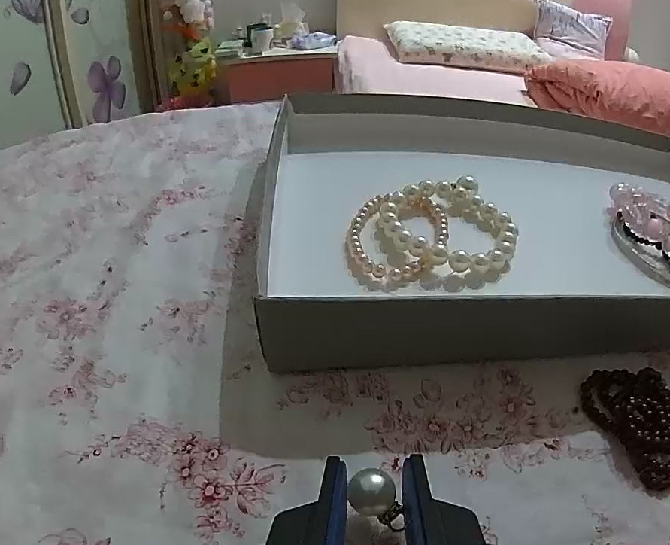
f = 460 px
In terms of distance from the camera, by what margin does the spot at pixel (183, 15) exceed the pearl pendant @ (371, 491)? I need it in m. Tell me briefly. Approximately 1.62 meters.
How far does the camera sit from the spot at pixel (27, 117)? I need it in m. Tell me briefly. Roughly 1.08 meters.
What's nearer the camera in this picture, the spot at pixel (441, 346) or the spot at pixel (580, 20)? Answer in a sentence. The closer one is the spot at pixel (441, 346).
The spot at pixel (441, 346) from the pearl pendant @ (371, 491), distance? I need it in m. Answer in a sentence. It comes to 0.06 meters.
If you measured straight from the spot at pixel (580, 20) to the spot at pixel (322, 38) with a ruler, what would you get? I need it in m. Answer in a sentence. My estimate is 1.23 meters.
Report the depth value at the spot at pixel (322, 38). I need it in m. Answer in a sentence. The camera is 1.88 meters from the spot at pixel (322, 38).
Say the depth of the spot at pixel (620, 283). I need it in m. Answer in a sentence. The spot at pixel (620, 283) sits about 0.20 meters away.
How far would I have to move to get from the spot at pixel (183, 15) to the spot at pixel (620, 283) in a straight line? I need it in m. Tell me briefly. About 2.07 meters, straight-line.
